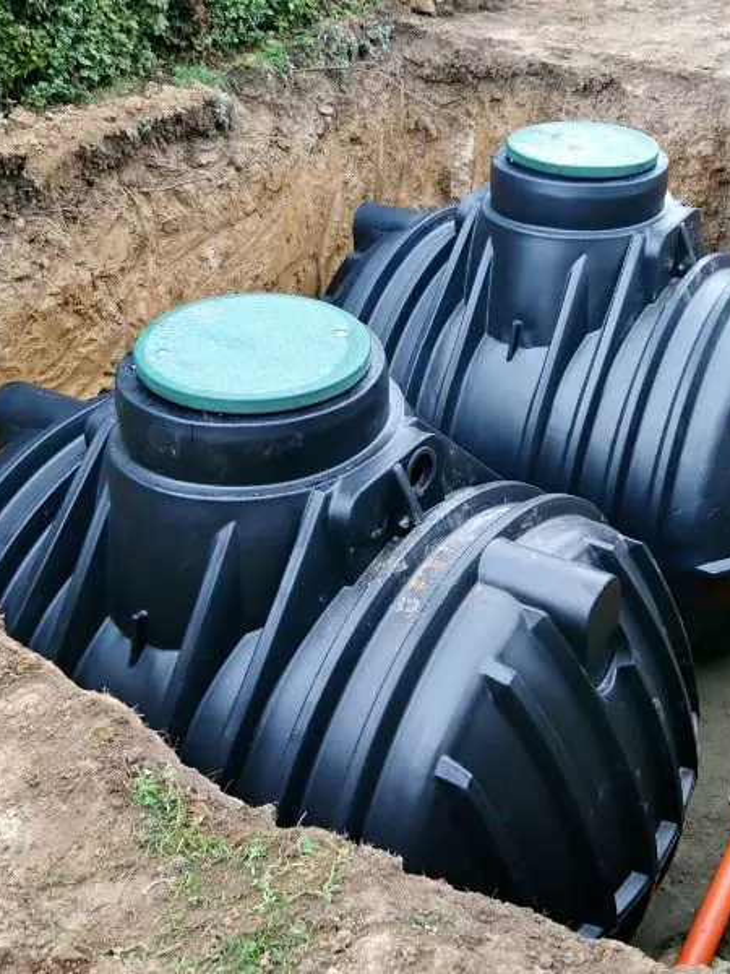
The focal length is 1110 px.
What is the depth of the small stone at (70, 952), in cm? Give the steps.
Opposite edges: (48, 956), (86, 955)
Real size ≈ 6.2 cm
Size in the image = √((86 - 48)² + (956 - 955)²) = 38 px
Distance from the camera = focal length × real size / size in the image = 1110 × 6.2 / 38 = 181.1 cm
